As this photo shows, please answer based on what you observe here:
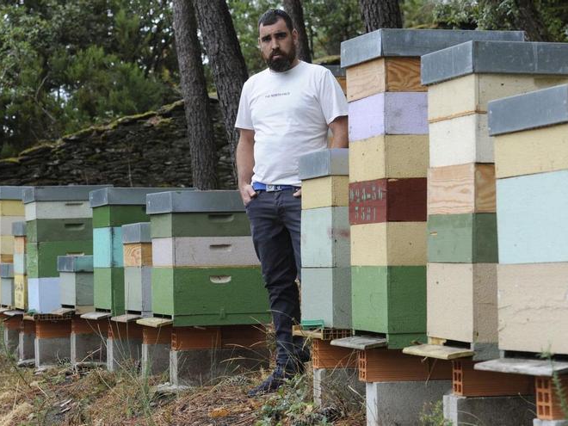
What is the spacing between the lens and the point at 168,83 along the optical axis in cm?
2270

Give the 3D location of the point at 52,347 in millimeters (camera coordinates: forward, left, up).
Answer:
(9815, 2134, -1236)

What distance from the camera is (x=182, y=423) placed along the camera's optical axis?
622 centimetres

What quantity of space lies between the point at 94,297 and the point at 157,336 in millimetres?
1285

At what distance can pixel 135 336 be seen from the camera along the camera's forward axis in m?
8.27

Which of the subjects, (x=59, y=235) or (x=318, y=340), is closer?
(x=318, y=340)

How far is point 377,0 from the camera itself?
343 inches

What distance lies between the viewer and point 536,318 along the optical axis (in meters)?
3.81

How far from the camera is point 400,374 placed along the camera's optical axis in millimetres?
5007

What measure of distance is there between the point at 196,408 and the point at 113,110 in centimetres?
1398

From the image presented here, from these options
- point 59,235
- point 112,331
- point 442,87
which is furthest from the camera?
point 59,235

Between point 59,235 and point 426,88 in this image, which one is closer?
point 426,88

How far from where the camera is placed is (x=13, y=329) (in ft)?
37.9

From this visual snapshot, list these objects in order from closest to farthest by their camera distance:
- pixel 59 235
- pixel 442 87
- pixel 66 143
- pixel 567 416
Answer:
pixel 567 416 → pixel 442 87 → pixel 59 235 → pixel 66 143

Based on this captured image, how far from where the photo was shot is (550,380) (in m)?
3.77

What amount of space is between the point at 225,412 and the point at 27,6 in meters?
19.5

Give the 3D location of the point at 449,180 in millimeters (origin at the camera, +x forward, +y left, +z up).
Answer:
(4351, -668, 132)

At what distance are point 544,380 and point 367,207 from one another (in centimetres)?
141

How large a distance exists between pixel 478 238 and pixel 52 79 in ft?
60.8

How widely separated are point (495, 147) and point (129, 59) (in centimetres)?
1996

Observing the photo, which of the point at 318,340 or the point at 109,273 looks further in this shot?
the point at 109,273

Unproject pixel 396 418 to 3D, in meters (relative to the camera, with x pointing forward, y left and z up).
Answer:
(4.96, -0.52, -0.95)

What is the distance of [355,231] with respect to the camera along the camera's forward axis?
16.7 ft
